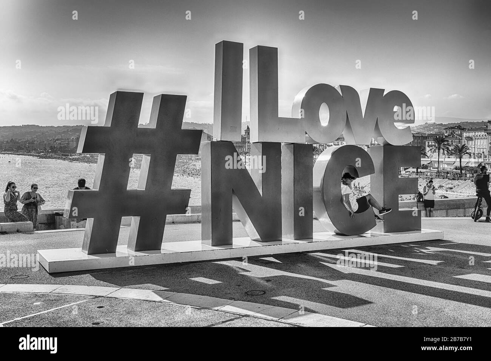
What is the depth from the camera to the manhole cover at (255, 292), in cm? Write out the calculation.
Edges: (244, 292), (265, 292)
Actual size parallel to the image plane ≈ 32.8 cm
Size in pixels = 265 − 244 = 21 px
Focal length ≈ 470 px
Distance = focal length × actual size ÷ size in pixels = 470 × 32.8 ÷ 21 = 734.1 cm
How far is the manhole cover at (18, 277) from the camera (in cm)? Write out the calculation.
Edges: (10, 277), (29, 276)
Actual size parallel to the image plane ≈ 34.1 cm
Size in pixels = √((29 − 10)² + (277 − 276)²) = 19 px
Distance = focal length × actual size ÷ size in pixels = 470 × 34.1 ÷ 19 = 843.5 cm
